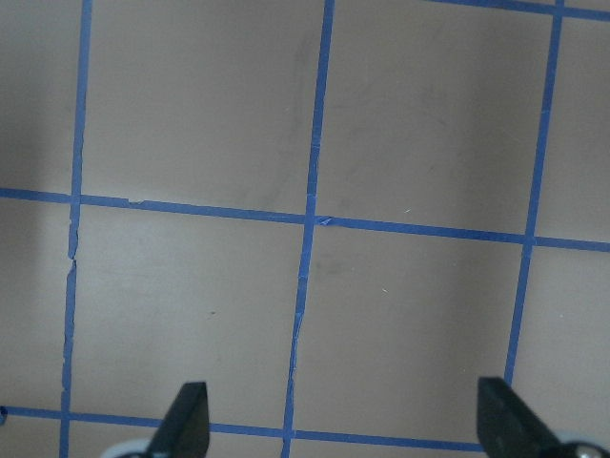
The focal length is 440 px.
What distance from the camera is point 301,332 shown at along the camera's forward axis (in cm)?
47.7

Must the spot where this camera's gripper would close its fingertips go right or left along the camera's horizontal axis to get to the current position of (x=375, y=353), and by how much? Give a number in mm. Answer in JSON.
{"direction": "right", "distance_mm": 63}

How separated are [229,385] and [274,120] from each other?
287 mm

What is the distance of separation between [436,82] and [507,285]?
0.229m

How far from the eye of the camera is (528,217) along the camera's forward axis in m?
0.471

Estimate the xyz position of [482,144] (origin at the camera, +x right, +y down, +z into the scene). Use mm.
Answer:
(185, -90, 463)

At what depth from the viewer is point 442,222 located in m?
0.470

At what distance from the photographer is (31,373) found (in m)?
0.474

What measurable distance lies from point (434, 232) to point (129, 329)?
34.2cm

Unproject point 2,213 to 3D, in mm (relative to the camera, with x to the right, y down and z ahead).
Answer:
(-316, -18, 458)

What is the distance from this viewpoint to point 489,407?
136 millimetres

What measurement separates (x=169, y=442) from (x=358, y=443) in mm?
433

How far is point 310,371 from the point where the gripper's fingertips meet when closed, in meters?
0.335

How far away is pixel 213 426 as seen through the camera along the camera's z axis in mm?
486

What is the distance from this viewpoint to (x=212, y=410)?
1.586 feet

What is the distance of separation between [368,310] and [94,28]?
404 millimetres

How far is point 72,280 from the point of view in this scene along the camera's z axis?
466 mm

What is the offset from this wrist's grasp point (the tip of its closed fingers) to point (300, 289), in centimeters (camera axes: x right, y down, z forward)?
(-1.8, 0.5, 31.2)

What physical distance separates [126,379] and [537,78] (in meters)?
0.538

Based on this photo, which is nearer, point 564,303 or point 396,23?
point 396,23

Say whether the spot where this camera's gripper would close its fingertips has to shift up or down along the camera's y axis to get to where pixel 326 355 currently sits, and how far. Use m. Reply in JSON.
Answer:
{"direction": "down", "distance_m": 0.078}

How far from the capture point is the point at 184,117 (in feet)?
1.488

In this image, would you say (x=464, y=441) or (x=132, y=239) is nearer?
(x=132, y=239)

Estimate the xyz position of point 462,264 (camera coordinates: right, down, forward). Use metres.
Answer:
(0.168, 0.037, 0.475)
